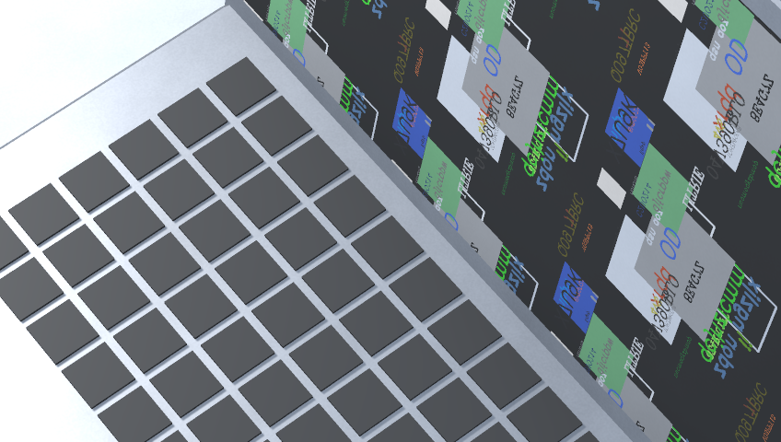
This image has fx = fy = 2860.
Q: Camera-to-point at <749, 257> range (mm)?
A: 754 mm.
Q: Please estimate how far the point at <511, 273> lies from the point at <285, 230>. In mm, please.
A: 75 mm.
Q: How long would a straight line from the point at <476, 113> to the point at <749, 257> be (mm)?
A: 113 mm.
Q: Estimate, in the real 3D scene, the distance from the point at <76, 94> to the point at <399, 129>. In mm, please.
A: 117 mm.
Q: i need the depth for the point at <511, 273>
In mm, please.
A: 856 mm.
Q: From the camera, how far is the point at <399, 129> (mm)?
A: 873 mm.
